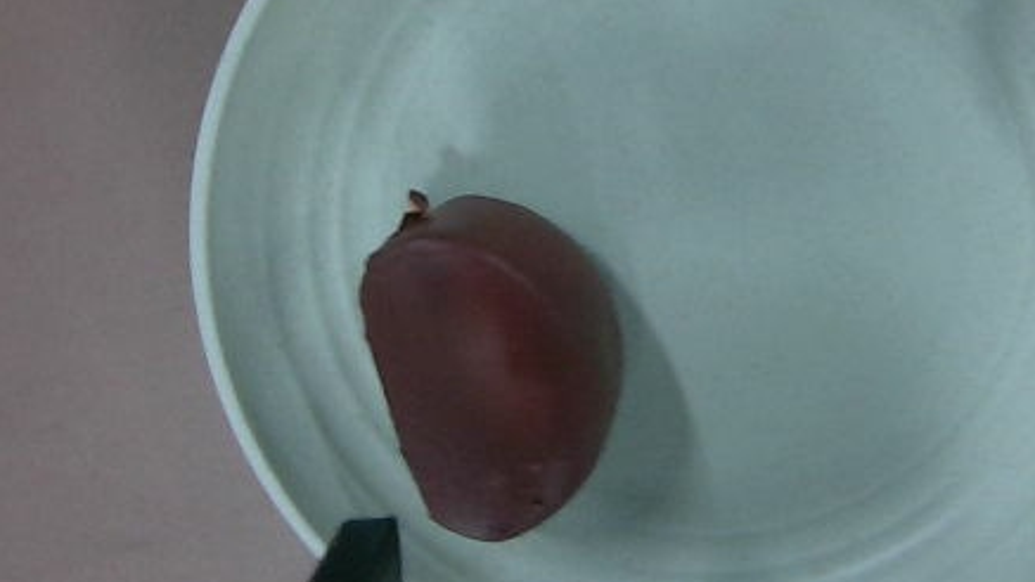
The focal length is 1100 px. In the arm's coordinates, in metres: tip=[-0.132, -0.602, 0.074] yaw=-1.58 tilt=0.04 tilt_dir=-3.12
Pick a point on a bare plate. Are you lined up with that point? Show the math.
Bare plate: pixel (740, 1)
Spot straight below the gripper: (703, 358)
Gap right in the image ~ 0.007 m
Gap up in the image ~ 0.077 m
Image right, in the arm's axes = (cos(yaw), sin(yaw)) = (cos(-1.58), sin(-1.58)) = (-0.009, -1.000)
Image up, in the arm's axes = (-sin(yaw), cos(yaw)) = (1.000, -0.009)
Move = gap right * image right + gap up * image up = 0.007 * (-0.009, -1.000) + 0.077 * (1.000, -0.009) = (0.077, -0.008) m
Goal = tip + move = (-0.132, -0.602) + (0.077, -0.008) = (-0.055, -0.610) m
Length of the move = sqrt(0.077**2 + (-0.008)**2) = 0.077 m
Lined up (within 0.02 m)? 0.077 >= 0.02, so no
